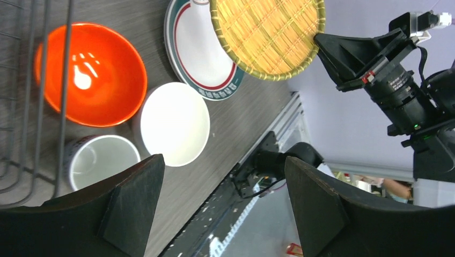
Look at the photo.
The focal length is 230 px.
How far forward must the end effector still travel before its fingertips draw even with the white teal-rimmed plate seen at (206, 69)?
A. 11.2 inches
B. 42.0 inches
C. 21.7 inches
A
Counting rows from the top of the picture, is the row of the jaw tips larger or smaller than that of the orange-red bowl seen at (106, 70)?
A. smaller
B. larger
B
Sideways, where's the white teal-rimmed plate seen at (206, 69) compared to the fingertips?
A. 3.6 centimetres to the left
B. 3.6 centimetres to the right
A
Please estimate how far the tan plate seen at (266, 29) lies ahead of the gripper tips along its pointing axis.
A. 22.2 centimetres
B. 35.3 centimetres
A
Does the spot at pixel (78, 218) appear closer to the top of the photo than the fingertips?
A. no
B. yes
A
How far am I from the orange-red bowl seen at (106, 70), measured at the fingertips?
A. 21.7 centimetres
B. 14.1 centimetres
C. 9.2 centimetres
A
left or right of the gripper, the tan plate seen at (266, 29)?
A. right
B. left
A
